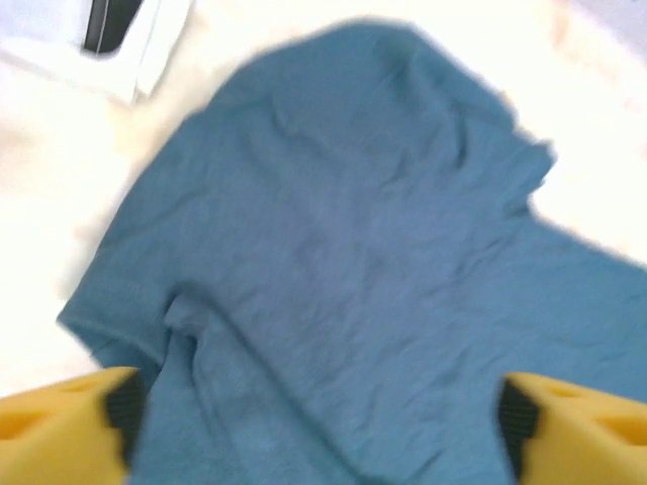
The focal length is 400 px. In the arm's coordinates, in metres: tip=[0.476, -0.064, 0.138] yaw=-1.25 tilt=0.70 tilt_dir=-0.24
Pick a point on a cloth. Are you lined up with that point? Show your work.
Cloth: pixel (333, 263)
Going straight down, the gripper lands at: (222, 338)
Offset right in the picture ≈ 0.062 m
Offset up in the picture ≈ 0.041 m
Picture right, in the arm's axes = (cos(yaw), sin(yaw)) = (cos(-1.25), sin(-1.25)) = (0.315, -0.949)
Picture up, in the arm's axes = (-sin(yaw), cos(yaw)) = (0.949, 0.315)
Move = offset right × picture right + offset up × picture up = 0.062 × (0.315, -0.949) + 0.041 × (0.949, 0.315) = (0.058, -0.046) m
New position = tip + move = (0.476, -0.064) + (0.058, -0.046) = (0.534, -0.110) m
Length of the move = √(0.058² + (-0.046)²) = 0.074 m
Lined up (within 0.02 m)? 0.074 ≥ 0.02, so no
